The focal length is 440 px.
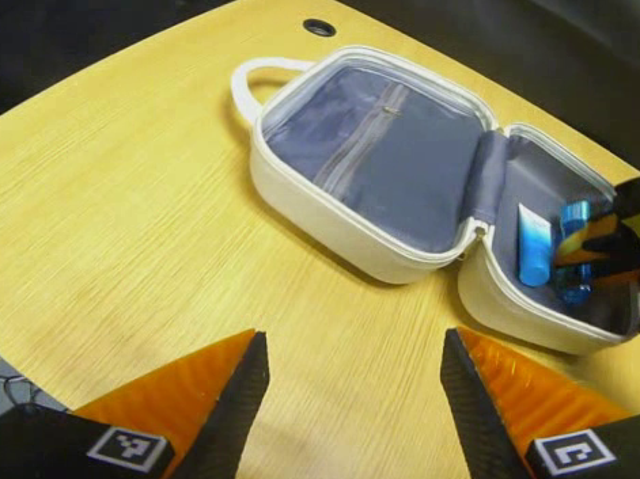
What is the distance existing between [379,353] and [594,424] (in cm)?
23.9

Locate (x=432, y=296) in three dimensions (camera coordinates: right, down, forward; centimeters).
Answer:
(9.5, 5.8, 36.3)

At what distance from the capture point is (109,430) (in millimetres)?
80

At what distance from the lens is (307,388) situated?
0.283 meters

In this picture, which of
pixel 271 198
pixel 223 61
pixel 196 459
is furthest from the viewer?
pixel 223 61

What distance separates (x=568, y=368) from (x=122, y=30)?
0.924 meters

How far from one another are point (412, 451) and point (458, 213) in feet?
0.741

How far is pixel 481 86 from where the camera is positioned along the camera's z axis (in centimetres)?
63.5

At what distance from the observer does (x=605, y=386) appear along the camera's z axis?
0.358m

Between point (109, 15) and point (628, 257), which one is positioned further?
point (109, 15)

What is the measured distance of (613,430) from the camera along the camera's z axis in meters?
0.071

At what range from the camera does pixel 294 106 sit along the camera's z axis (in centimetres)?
36.2

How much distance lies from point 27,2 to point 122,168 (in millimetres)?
550

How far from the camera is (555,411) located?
92mm

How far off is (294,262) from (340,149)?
0.385 ft

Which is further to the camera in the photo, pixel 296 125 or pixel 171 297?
pixel 296 125

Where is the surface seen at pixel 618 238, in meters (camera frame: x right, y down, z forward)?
(0.251, 0.011, 0.308)

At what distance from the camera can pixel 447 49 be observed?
25.32 inches

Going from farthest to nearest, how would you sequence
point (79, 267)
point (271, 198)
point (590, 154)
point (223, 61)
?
point (590, 154), point (223, 61), point (271, 198), point (79, 267)

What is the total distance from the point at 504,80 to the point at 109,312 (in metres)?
0.693

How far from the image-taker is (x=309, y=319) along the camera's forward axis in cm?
31.4

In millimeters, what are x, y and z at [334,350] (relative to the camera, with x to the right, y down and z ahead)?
(9, 92, 307)

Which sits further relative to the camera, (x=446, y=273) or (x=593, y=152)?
(x=593, y=152)
